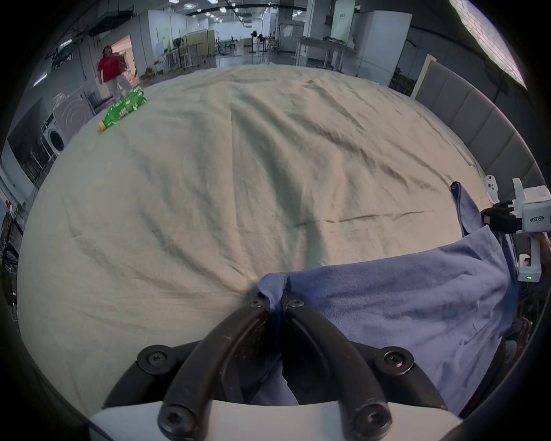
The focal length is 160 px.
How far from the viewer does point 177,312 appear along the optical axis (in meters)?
0.100

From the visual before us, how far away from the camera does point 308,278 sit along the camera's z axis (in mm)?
109

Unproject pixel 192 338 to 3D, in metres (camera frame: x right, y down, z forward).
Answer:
(-0.064, 0.090, 0.094)

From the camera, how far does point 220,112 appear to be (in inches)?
8.50

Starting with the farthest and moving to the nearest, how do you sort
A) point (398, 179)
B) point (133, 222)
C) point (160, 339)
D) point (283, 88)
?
point (283, 88) > point (398, 179) > point (133, 222) > point (160, 339)

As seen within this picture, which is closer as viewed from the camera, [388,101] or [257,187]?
[257,187]

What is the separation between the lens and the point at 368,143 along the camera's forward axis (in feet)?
0.668

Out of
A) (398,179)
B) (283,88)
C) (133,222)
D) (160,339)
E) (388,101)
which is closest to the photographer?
(160,339)

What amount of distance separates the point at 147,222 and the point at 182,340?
108 millimetres

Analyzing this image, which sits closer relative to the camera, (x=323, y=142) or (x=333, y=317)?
(x=333, y=317)

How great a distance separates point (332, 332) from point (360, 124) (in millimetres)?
309

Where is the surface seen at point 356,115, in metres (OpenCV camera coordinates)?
(0.157, -0.207, 0.252)

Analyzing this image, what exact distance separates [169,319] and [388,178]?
0.903ft

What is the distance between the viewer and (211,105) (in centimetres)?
23.4

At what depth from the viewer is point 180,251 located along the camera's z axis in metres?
0.115

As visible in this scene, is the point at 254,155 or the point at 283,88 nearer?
the point at 254,155

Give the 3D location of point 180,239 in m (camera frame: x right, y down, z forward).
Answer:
(-0.078, 0.015, 0.118)

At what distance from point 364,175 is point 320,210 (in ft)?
0.270

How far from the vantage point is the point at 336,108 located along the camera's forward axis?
0.839ft

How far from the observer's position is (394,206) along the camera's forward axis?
155 mm

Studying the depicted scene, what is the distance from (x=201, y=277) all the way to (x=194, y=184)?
0.088 metres

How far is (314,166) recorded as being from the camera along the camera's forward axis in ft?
0.541

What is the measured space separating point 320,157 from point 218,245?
0.464 ft
